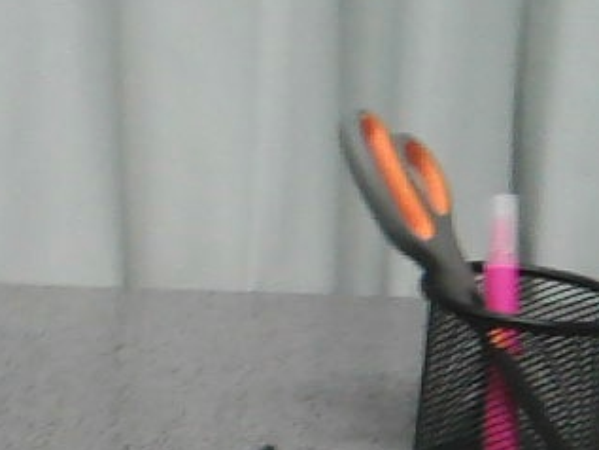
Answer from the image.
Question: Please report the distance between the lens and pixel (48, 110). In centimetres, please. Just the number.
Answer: 62.9

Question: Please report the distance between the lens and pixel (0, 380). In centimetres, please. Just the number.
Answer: 49.7

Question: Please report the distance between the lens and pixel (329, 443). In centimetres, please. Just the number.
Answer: 46.3

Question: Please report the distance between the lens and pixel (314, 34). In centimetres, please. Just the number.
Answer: 64.1

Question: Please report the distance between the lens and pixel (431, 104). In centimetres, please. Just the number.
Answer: 66.9

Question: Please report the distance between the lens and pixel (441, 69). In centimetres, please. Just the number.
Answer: 66.5

